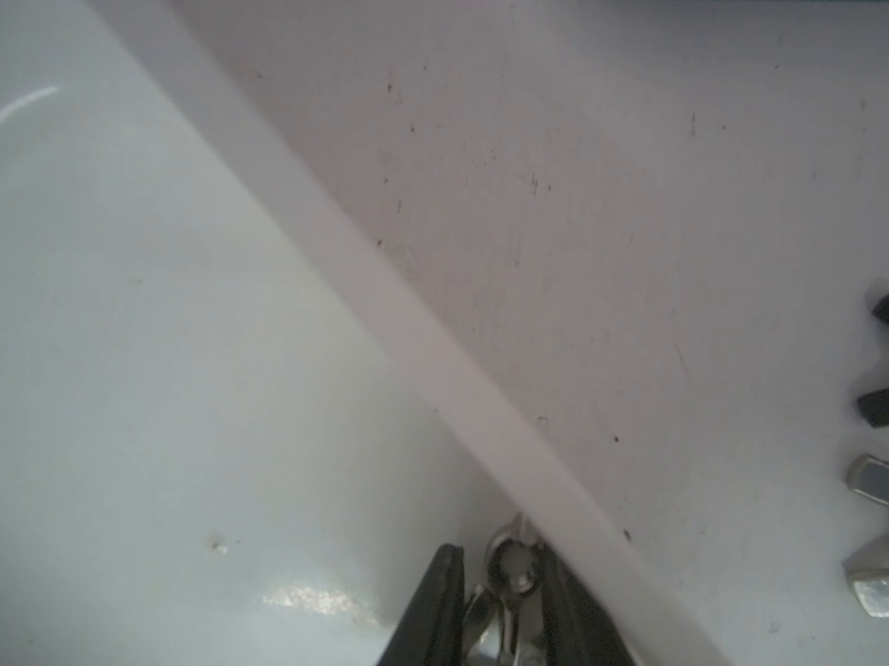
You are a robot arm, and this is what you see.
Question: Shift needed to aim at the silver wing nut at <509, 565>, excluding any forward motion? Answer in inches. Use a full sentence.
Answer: To line the gripper up with the silver wing nut at <509, 565>, it should move 0.3 inches right and 0.2 inches down.

